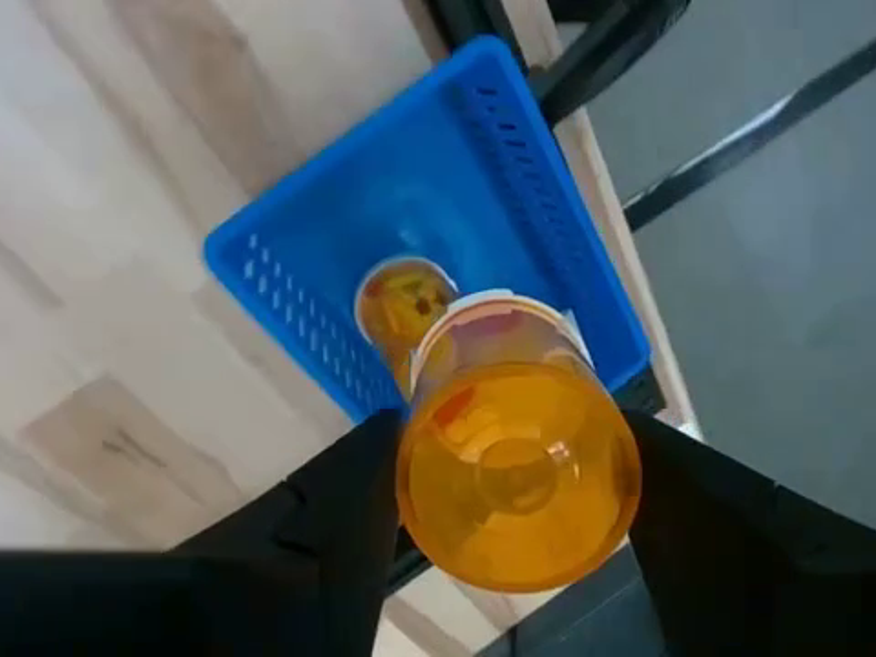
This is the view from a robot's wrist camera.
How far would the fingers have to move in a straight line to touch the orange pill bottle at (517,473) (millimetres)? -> 19
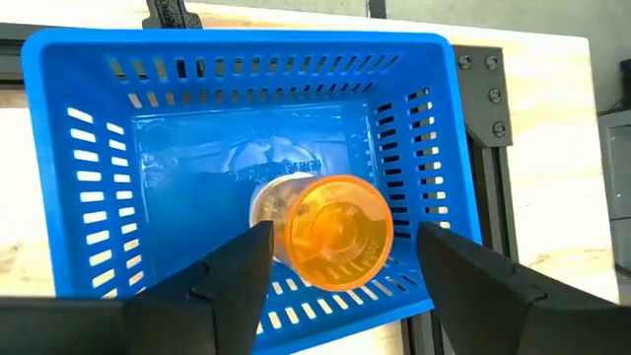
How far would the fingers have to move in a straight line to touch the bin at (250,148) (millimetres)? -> 79
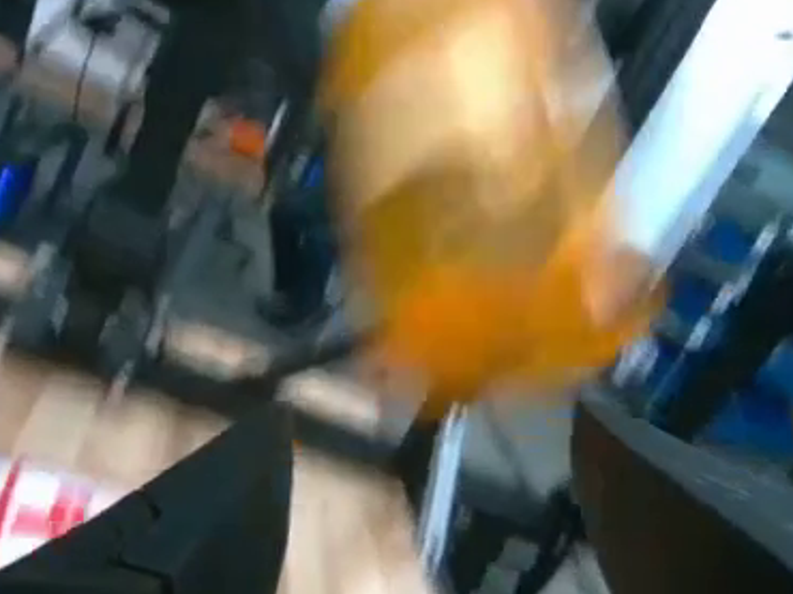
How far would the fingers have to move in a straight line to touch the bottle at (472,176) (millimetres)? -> 40
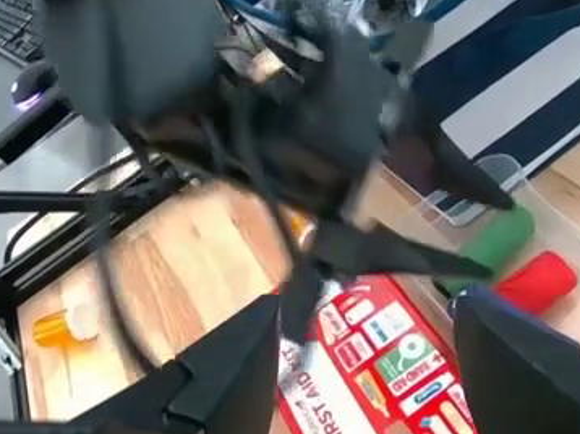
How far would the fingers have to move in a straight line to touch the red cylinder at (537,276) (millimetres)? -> 370
